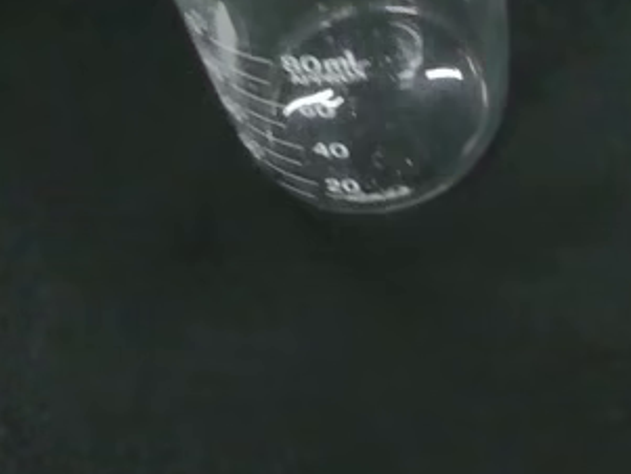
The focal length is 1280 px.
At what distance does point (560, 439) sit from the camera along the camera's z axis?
20.2cm

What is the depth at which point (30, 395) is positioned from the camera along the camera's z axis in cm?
22.1

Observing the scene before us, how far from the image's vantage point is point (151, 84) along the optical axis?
245 mm

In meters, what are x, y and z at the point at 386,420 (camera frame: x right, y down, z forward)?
(0.012, 0.030, 0.208)

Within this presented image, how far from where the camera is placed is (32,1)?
0.258 metres

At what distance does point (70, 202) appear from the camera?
9.31 inches

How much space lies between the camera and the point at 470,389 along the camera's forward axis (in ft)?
0.683

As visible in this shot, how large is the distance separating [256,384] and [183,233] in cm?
3.3

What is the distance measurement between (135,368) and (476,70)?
77 mm

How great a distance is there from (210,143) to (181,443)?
0.188 feet

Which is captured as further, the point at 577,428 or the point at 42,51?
the point at 42,51

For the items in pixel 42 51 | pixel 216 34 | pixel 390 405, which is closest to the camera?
pixel 216 34

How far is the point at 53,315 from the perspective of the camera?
22.7 cm

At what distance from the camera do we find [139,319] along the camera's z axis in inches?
8.80

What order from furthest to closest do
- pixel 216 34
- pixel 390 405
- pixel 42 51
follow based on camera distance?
pixel 42 51 → pixel 390 405 → pixel 216 34

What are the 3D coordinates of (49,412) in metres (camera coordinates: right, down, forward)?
(-0.046, 0.030, 0.219)

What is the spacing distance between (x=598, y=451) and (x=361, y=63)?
7.2 centimetres

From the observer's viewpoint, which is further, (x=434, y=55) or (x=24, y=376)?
(x=24, y=376)

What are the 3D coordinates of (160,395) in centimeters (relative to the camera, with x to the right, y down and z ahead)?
(-2.6, 2.7, 21.7)

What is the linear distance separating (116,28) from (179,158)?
0.109ft

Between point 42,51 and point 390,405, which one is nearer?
point 390,405

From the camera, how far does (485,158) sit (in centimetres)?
22.6

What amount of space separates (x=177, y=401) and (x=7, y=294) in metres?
0.039
